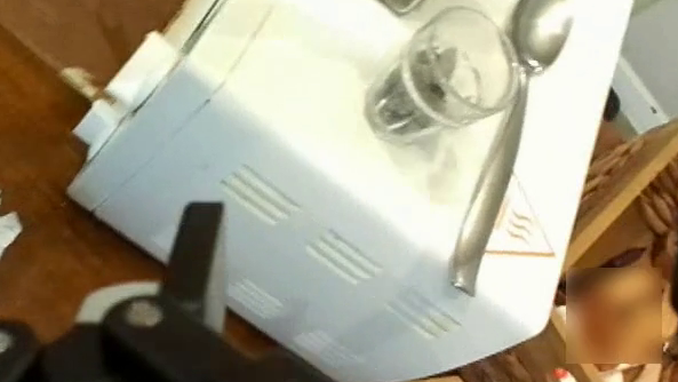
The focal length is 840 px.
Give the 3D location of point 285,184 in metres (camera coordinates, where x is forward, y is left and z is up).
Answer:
(0.399, 0.026, 0.003)

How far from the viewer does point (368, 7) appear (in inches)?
16.93

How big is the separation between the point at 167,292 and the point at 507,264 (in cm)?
32.3

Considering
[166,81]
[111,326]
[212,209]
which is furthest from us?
[166,81]

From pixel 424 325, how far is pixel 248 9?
0.626 ft

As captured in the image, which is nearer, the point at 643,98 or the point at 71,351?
the point at 71,351

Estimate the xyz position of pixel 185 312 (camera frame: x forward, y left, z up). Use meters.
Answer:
(0.116, 0.021, -0.017)

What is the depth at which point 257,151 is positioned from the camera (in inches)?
15.22

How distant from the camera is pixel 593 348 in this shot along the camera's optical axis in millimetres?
754

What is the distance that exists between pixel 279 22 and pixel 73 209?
20.9 cm

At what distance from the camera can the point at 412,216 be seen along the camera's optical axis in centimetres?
40.4

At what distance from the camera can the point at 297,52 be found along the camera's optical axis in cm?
39.5

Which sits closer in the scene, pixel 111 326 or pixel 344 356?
pixel 111 326

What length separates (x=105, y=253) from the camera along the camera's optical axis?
1.721 feet

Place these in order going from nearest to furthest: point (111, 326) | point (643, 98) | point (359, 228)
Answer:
point (111, 326)
point (359, 228)
point (643, 98)

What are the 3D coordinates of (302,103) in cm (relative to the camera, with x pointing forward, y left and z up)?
(38.8, 1.7, 4.1)

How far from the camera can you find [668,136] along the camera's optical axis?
0.715 m

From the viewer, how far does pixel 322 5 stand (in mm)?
413

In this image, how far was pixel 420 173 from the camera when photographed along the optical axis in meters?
0.414

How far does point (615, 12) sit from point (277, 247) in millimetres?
278

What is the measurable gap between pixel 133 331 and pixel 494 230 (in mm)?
333

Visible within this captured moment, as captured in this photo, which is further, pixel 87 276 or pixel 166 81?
pixel 87 276

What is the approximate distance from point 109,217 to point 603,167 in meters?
0.456
